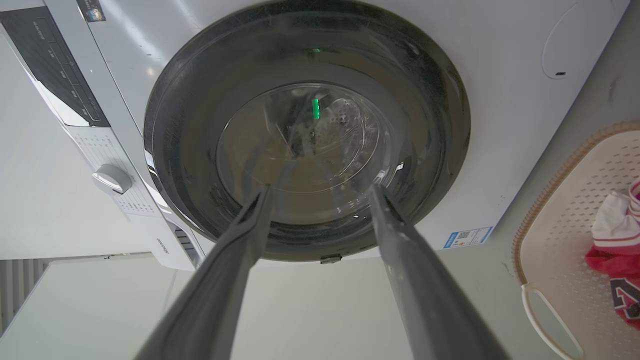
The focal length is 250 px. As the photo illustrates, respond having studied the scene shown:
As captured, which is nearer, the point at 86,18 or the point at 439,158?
the point at 86,18

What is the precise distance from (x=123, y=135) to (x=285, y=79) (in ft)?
0.889

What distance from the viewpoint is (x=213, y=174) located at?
15.90 inches

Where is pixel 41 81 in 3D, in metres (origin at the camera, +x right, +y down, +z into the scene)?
(-0.398, -0.137, 0.337)

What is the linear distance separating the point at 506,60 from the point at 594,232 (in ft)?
1.022

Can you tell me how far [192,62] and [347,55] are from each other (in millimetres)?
175

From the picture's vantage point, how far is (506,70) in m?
0.351

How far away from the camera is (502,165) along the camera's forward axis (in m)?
0.478

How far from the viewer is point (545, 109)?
0.407 metres

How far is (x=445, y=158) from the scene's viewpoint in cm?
40.2

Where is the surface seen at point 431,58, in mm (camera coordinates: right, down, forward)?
(136, -142, 293)

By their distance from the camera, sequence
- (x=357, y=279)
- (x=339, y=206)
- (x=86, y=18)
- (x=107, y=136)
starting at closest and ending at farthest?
(x=86, y=18), (x=107, y=136), (x=339, y=206), (x=357, y=279)

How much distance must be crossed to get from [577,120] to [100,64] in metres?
0.751

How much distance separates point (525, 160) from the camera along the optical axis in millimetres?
479

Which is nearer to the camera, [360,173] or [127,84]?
[127,84]

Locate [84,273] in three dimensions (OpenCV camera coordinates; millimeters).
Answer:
(-1325, 552, 1356)

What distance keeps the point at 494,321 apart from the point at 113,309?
1.667 meters

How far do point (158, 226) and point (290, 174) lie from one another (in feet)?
0.955

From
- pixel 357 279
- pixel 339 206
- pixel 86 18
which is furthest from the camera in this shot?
pixel 357 279

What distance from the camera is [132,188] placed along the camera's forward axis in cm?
44.5

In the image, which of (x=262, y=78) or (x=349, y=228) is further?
(x=349, y=228)

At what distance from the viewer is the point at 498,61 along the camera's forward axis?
1.118ft

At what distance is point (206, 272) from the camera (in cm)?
7.5
